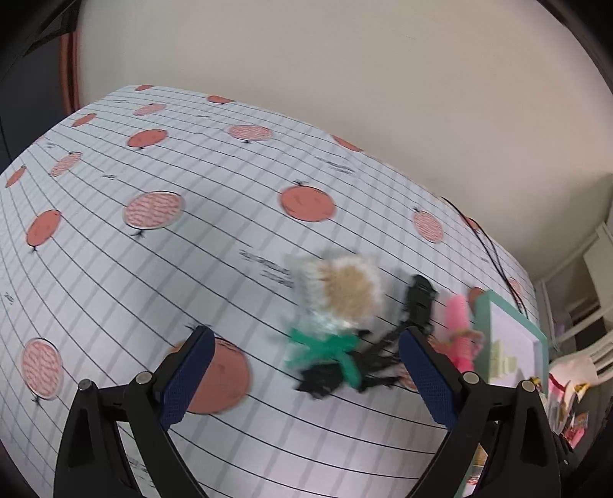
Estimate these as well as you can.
camera-nearest of the spot at pixel (497, 241) and the spot at pixel (205, 427)	The spot at pixel (205, 427)
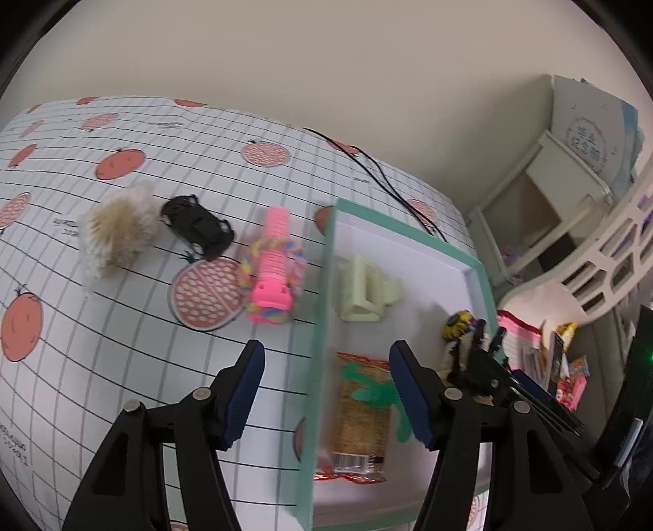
camera-nearest of the spot at pixel (341, 396) and the spot at pixel (179, 146)	The spot at pixel (341, 396)
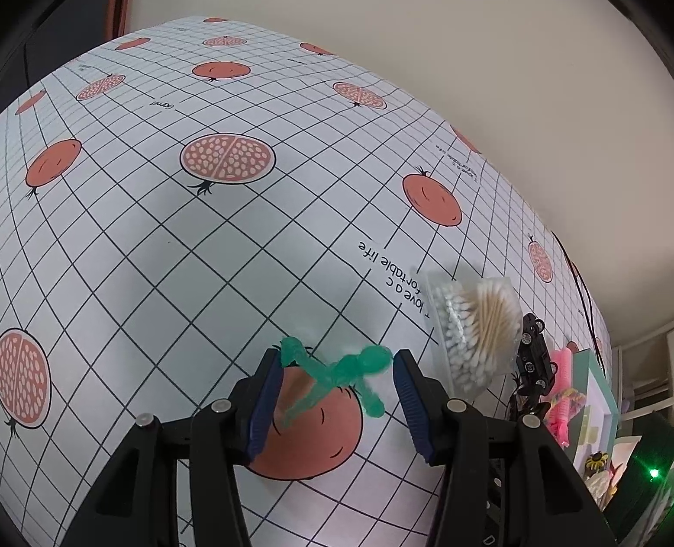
camera-nearest of the spot at pixel (404, 262) and the spot at pixel (388, 108)	The spot at pixel (404, 262)
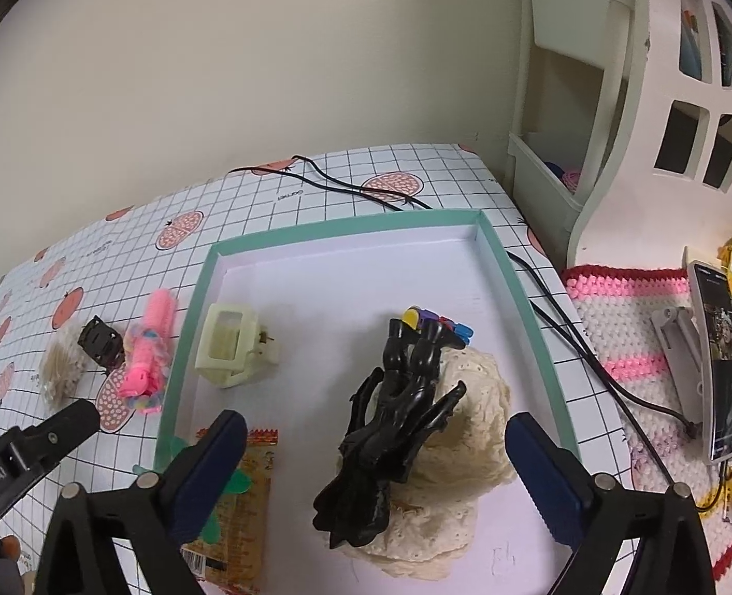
camera-nearest of the spot at pixel (472, 483) and the spot at pixel (496, 93)	The spot at pixel (472, 483)
